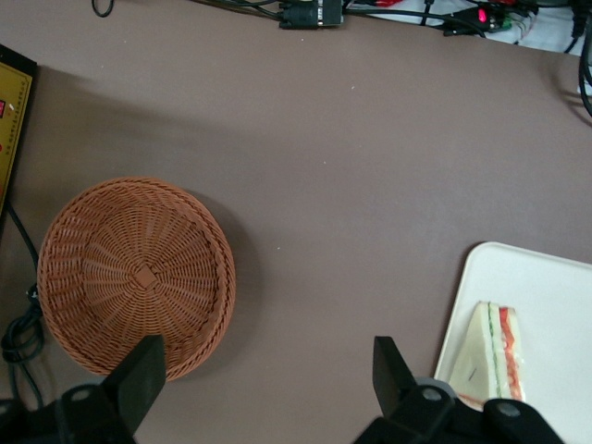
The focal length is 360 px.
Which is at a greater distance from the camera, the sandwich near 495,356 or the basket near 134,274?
the basket
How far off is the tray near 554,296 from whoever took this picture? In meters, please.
0.492 meters
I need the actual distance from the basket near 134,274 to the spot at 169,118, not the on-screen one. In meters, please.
0.241 meters
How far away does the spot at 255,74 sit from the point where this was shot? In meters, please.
0.526 meters
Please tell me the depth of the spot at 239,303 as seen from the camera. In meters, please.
0.538 meters
